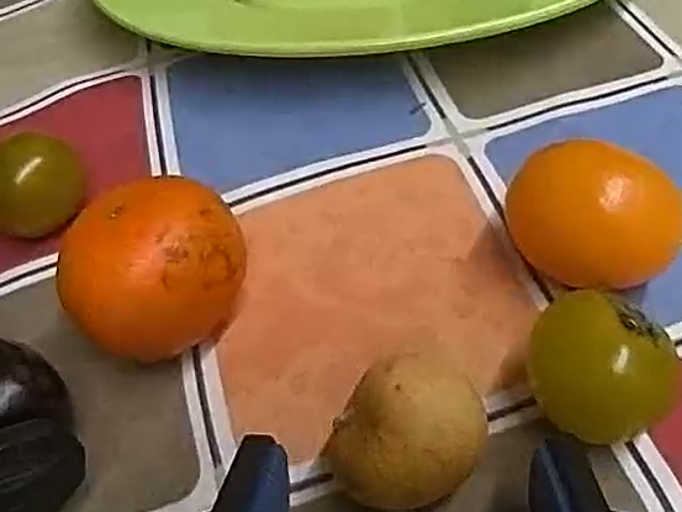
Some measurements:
If a tool sweeps the dark plum at (10, 388) leftward in the camera image, does the dark plum at (10, 388) get closer to the tan fruit at (407, 431)?
no
If x-coordinates increased from the right edge toward the left edge, would the tan fruit at (407, 431) have a higher x-coordinate than the dark plum at (10, 388)?
no
